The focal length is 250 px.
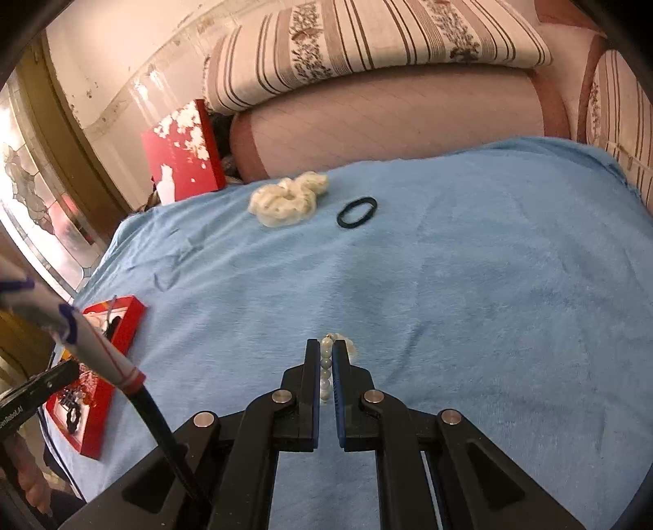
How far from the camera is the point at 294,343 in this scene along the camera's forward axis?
215mm

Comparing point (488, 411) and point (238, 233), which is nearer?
point (488, 411)

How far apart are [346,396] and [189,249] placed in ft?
1.348

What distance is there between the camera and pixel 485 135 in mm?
347

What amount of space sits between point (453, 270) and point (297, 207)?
0.727ft

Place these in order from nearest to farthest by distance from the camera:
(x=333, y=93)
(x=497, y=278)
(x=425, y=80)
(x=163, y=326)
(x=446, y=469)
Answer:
(x=446, y=469) < (x=497, y=278) < (x=163, y=326) < (x=425, y=80) < (x=333, y=93)

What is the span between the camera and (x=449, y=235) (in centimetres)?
23.9

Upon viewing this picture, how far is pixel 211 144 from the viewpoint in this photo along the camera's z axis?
47.2 centimetres

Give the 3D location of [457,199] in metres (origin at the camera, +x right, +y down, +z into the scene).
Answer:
(0.171, -0.105, 0.274)

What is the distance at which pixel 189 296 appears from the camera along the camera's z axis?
0.301 m

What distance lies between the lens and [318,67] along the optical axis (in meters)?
0.319

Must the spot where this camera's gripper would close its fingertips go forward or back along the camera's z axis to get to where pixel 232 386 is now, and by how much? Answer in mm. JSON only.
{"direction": "forward", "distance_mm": 74}

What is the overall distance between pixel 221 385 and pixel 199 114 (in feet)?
1.782

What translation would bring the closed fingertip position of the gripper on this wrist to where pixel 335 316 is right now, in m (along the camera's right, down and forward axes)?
(0.010, -0.005, 0.090)

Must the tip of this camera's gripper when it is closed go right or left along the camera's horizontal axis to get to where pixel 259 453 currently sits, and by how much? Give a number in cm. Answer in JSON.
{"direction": "left", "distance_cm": 1.6}

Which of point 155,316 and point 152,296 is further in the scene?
point 152,296

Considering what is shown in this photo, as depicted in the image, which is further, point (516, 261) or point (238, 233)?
point (238, 233)

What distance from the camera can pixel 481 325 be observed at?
0.170m

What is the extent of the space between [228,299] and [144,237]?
471 millimetres

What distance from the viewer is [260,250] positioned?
320 millimetres

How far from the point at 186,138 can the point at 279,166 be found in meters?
0.247

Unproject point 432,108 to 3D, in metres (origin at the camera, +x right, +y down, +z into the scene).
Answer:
(0.204, -0.320, 0.350)

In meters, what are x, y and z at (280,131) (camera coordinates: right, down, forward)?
(-0.089, -0.314, 0.453)

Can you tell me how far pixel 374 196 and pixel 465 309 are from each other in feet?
0.669

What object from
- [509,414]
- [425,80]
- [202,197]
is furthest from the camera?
[202,197]

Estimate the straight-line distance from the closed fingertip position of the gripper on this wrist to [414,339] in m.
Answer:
0.090

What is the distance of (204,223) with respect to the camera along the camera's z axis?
1.456 feet
